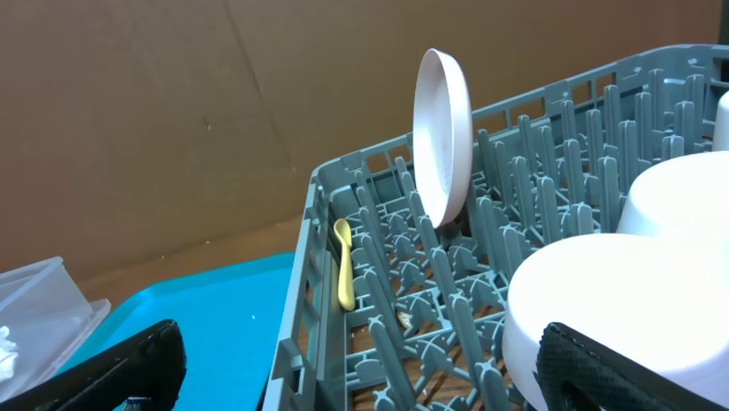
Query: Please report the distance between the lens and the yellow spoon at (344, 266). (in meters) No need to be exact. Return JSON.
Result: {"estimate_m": 0.40}
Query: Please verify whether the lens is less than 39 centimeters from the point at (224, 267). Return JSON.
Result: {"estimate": false}
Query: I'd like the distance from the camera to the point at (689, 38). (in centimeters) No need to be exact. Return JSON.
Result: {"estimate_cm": 54}
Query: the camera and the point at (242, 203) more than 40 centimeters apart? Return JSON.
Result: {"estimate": true}
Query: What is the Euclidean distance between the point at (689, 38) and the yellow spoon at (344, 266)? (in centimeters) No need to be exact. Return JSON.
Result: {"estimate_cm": 60}
